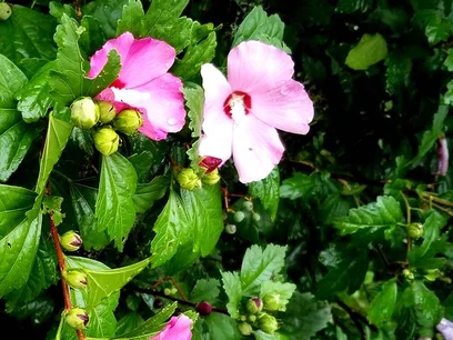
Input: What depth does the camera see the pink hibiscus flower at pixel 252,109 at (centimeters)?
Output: about 55.5 cm
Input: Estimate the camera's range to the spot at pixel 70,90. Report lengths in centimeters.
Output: about 48.3 cm
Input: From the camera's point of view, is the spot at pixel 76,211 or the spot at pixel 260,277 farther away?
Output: the spot at pixel 260,277
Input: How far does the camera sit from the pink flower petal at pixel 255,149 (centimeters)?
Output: about 55.1 cm
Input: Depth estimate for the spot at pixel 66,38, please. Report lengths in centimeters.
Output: about 46.9 cm
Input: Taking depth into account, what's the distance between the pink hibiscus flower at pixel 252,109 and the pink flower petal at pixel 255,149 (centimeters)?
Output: about 2.4 cm
